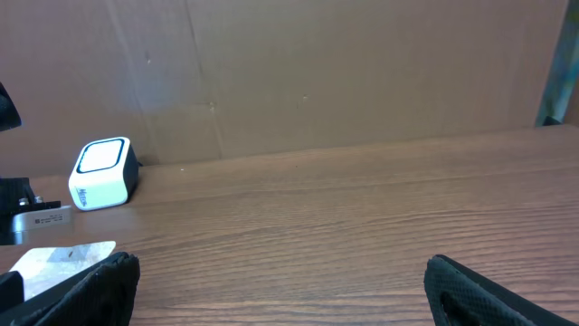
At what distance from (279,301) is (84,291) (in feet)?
0.852

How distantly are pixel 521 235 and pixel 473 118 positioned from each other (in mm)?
356

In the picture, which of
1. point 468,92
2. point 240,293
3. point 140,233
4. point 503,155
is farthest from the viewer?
point 468,92

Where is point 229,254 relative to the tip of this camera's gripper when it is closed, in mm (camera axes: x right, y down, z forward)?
(-73, 83, 280)

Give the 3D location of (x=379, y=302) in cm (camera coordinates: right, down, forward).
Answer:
(9.1, 13.8, 28.7)

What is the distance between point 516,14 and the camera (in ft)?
1.770

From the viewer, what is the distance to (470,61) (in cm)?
57.4

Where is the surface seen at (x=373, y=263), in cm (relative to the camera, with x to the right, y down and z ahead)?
(9.8, 11.5, 33.3)

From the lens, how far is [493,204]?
40.3cm

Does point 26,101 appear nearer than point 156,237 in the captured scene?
No

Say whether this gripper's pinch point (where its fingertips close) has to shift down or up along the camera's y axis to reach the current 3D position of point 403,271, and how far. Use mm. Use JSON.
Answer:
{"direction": "down", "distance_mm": 84}

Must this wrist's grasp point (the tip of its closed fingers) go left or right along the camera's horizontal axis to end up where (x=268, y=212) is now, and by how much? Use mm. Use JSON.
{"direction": "left", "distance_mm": 28}

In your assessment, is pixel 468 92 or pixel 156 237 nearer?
pixel 156 237

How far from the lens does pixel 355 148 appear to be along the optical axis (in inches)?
24.76

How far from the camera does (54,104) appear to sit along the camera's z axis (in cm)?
61.1

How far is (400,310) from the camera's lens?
0.276m

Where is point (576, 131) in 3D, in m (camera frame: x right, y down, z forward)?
(0.573, -0.059, 0.576)

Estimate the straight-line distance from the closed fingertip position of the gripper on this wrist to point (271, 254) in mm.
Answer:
283

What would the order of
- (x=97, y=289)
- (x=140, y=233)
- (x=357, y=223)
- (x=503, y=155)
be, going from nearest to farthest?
(x=97, y=289) → (x=357, y=223) → (x=140, y=233) → (x=503, y=155)

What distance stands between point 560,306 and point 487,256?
0.069 m

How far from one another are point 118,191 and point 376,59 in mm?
537

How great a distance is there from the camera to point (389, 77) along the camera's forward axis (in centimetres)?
58.7

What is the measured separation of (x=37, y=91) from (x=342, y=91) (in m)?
0.627

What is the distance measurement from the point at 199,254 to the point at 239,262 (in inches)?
2.35

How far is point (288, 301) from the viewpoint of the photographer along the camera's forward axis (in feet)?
0.987

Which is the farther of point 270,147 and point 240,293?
point 270,147

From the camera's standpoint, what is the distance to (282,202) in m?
0.468
